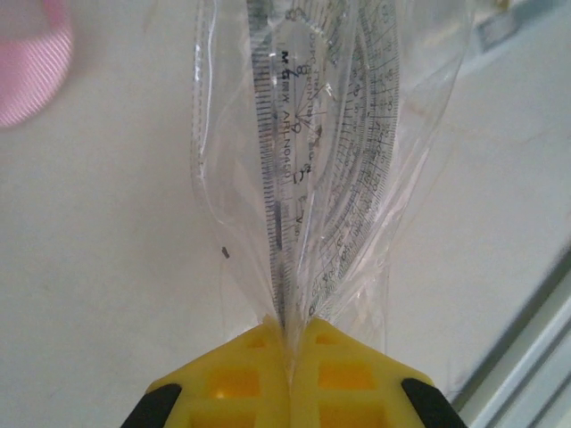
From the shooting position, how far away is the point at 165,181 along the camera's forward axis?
13.0 centimetres

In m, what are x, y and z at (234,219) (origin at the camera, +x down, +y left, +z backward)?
(0.002, 0.020, -0.138)

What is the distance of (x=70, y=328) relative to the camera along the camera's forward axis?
5.22 inches

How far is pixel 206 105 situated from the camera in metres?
0.127

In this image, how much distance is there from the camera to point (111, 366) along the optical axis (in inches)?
5.50

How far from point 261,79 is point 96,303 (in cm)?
10.4

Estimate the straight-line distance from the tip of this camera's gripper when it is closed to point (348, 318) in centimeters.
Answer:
7.6

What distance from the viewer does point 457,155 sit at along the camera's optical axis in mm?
159

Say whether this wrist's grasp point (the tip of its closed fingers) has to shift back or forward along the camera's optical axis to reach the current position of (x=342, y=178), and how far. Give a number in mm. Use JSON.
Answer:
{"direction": "forward", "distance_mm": 41}

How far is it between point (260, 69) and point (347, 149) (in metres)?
0.043

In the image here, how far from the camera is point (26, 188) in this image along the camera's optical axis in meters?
0.119

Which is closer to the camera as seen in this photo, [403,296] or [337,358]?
[337,358]

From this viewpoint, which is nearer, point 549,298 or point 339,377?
point 339,377

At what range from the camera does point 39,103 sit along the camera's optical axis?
11.3 cm

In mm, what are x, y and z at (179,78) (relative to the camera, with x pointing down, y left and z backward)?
(-48, 38, -123)

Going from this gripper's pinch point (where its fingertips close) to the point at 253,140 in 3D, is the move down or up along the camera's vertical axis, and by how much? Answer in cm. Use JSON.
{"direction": "up", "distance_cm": 6.2}

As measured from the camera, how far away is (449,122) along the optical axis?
15.4cm

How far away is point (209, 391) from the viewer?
62mm

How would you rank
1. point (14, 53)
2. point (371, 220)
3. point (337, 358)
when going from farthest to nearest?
1. point (371, 220)
2. point (14, 53)
3. point (337, 358)

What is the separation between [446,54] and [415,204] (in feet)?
0.208

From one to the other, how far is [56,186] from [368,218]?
12.0cm

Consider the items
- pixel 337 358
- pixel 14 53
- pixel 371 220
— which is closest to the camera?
pixel 337 358

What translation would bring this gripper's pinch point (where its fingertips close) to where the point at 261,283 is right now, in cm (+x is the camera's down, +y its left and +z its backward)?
(-0.6, 1.2, -5.2)

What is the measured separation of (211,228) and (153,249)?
0.023m

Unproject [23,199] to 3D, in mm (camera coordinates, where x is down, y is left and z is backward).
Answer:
(-5, 90, -119)

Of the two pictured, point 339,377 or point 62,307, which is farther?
point 62,307

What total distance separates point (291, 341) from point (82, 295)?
9.3 cm
